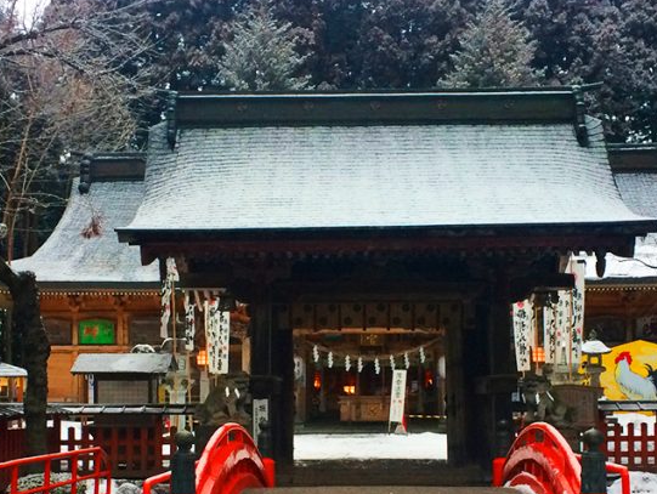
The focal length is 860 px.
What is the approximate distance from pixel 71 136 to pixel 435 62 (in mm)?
27755

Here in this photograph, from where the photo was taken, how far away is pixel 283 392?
1228 centimetres

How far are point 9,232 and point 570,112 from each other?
1229cm

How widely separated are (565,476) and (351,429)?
60.2 feet

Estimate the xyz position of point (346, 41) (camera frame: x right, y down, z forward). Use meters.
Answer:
(0.98, -10.30, 44.18)

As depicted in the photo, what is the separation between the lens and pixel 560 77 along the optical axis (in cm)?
4075

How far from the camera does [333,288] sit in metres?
12.4

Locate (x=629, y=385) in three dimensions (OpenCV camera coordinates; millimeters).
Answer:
(8951, 4102, 24758)

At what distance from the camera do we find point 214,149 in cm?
1379

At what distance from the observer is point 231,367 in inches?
1007

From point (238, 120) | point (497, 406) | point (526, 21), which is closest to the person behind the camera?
point (497, 406)

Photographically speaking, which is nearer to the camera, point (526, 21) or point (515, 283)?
point (515, 283)

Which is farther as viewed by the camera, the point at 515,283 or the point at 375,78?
the point at 375,78

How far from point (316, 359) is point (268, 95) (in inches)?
540

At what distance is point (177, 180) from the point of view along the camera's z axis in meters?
13.3

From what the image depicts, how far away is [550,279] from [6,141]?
7583 millimetres

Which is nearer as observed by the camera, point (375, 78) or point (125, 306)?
point (125, 306)

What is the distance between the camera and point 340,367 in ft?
95.2

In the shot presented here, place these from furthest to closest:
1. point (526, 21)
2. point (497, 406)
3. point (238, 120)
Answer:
point (526, 21) → point (238, 120) → point (497, 406)

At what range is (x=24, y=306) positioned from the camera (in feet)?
38.4

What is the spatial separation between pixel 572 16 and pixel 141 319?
90.3 feet

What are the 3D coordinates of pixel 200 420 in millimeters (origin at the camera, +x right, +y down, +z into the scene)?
(-1575, 2159, 10673)

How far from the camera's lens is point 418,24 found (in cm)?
4366
